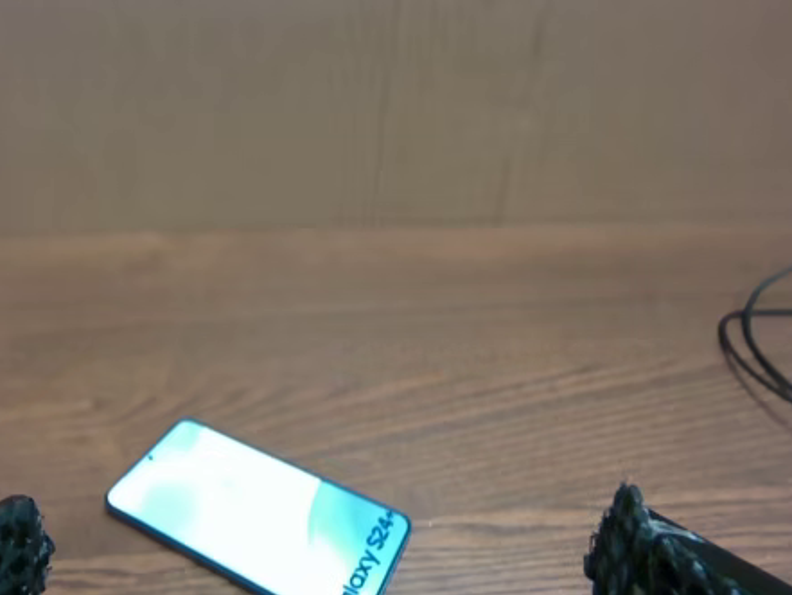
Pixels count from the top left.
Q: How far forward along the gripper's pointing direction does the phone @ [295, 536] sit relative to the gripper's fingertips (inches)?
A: 6.1
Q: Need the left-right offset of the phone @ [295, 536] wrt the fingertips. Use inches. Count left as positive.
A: +0.7
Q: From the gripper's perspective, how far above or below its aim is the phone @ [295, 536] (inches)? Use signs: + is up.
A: -6.4
